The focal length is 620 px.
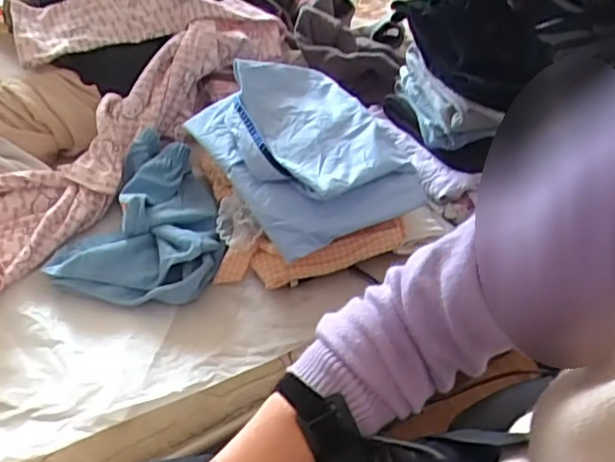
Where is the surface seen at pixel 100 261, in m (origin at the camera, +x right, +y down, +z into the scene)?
(-0.248, 0.037, 0.737)

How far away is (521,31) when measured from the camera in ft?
2.794

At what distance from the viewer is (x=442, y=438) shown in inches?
22.32

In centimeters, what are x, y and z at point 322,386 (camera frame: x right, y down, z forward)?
(1.0, 11.0, 43.3)

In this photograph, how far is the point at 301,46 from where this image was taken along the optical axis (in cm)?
102.6

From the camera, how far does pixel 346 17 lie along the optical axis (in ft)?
3.984

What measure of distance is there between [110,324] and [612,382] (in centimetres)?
56.3

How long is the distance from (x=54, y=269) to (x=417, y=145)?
0.512 metres

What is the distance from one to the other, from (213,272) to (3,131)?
37.7 centimetres

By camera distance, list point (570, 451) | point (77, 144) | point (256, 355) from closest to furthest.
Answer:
point (570, 451), point (256, 355), point (77, 144)

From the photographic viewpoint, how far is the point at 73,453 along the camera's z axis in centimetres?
59.6

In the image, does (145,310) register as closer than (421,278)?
No

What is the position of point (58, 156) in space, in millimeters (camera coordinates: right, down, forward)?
(-381, -114, 940)

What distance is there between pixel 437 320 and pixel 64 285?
1.635ft

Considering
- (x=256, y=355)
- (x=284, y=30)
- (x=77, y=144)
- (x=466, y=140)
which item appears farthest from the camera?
(x=284, y=30)

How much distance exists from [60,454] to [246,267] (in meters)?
0.300

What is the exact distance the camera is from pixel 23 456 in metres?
0.578

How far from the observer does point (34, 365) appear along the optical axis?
664 mm

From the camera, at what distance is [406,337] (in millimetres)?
432

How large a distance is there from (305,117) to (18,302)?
16.24 inches

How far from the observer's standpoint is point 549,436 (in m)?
0.358

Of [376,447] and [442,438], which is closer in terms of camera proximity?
[376,447]

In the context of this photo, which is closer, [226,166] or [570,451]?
[570,451]
